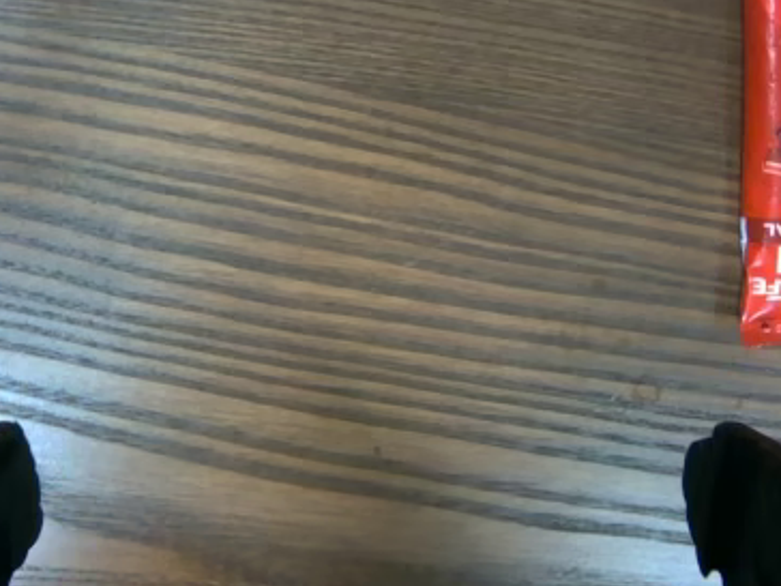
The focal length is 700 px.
Input: does the tool need to go right to center on the red stick pack located at (779, 26)
True or false?
Output: true
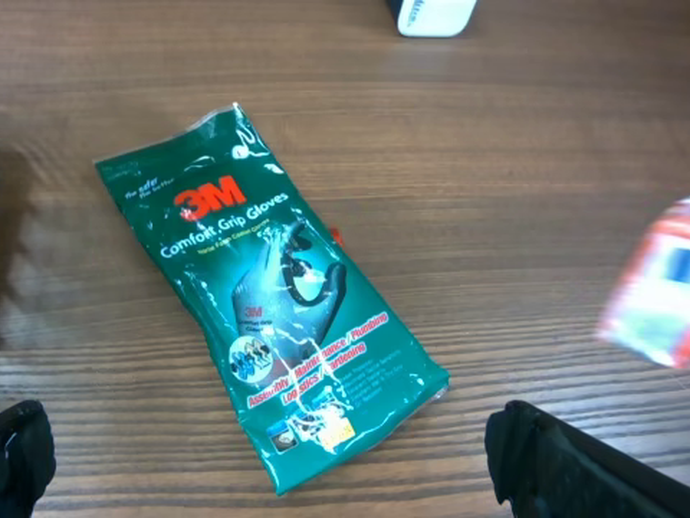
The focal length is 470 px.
Input: does the tool need to go right to center on the package located at (328, 371)
True or false?
Output: true
